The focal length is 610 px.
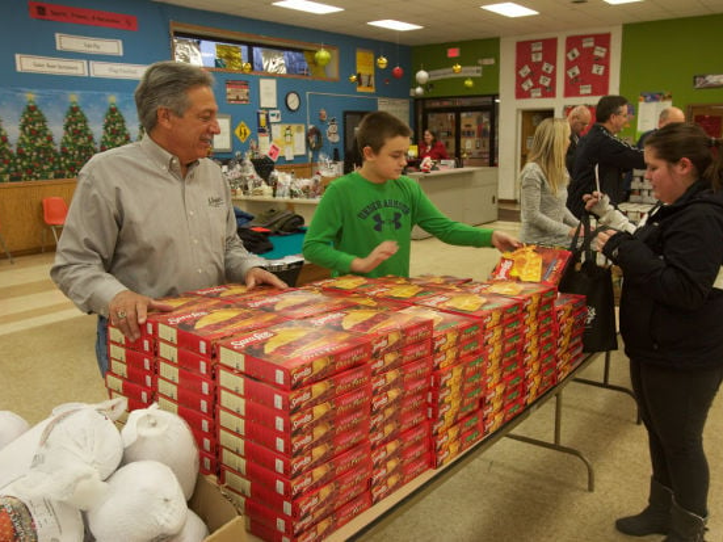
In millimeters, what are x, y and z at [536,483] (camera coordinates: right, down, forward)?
(816, 993, 2818)

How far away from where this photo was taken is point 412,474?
1.42 m

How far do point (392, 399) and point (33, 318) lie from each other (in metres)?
5.38

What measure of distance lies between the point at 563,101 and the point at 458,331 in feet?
39.3

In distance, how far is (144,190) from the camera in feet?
5.96

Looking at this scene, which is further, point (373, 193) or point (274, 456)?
point (373, 193)

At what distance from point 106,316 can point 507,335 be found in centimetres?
109

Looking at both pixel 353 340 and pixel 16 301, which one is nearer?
pixel 353 340

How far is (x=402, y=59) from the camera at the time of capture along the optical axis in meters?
14.1

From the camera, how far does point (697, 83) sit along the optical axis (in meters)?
10.6

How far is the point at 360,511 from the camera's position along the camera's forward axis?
4.22 feet

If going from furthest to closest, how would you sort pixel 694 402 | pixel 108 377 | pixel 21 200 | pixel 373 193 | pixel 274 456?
pixel 21 200 → pixel 373 193 → pixel 694 402 → pixel 108 377 → pixel 274 456

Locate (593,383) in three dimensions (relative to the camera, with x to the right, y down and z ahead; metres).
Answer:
(1.40, 0.68, 3.63)

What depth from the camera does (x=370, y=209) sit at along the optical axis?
236 cm

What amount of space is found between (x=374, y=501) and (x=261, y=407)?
38 centimetres

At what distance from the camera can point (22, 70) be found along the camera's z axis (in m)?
8.24

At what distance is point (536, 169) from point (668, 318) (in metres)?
1.92

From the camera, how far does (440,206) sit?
953 centimetres

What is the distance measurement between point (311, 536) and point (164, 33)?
1000cm

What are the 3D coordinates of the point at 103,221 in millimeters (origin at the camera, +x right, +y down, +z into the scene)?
(-739, -143, 1756)

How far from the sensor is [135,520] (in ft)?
3.06

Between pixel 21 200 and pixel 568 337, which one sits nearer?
pixel 568 337

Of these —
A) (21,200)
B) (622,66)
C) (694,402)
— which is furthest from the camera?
(622,66)
